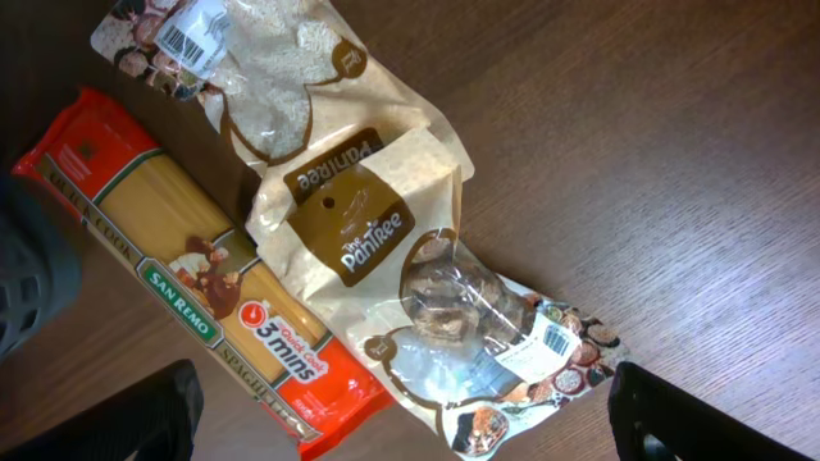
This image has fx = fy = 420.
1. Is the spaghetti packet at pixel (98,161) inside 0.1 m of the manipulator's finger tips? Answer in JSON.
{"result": false}
